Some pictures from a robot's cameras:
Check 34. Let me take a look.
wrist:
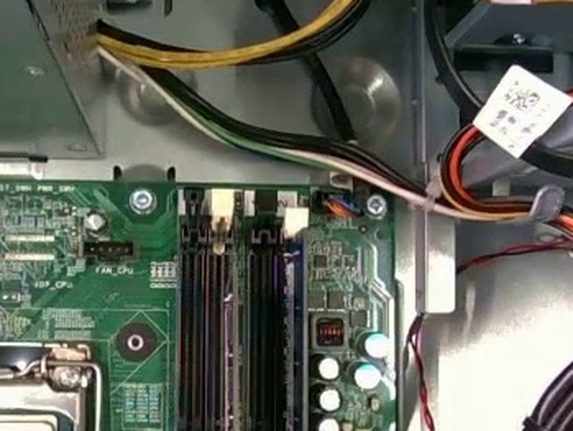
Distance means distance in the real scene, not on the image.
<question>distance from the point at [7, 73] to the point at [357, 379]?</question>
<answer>approx. 12.7 cm</answer>
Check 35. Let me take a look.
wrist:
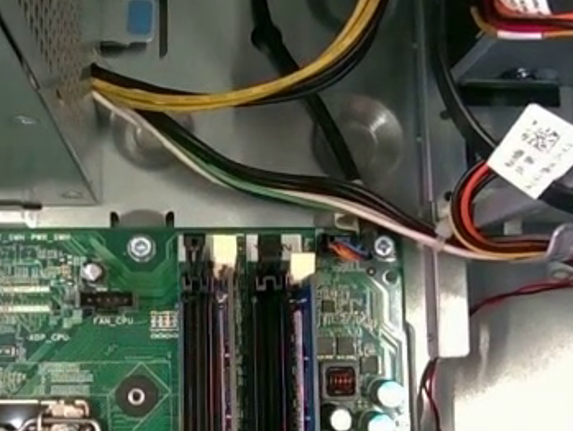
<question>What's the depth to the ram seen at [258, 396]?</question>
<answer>approx. 17.1 cm</answer>
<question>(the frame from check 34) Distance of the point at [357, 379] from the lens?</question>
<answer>approx. 19.5 cm</answer>
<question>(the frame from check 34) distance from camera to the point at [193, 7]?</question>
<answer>approx. 22.4 cm</answer>
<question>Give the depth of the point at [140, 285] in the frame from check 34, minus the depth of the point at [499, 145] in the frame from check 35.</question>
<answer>5.3 cm</answer>
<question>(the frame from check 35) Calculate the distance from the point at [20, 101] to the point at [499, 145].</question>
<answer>approx. 9.5 cm</answer>
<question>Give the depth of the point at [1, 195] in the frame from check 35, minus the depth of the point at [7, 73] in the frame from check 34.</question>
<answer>4.8 cm</answer>
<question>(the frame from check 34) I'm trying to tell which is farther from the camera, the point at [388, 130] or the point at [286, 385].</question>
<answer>the point at [388, 130]</answer>
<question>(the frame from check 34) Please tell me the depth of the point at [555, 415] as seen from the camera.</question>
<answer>approx. 16.3 cm</answer>
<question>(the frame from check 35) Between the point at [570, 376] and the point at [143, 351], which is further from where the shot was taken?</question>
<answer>the point at [570, 376]</answer>
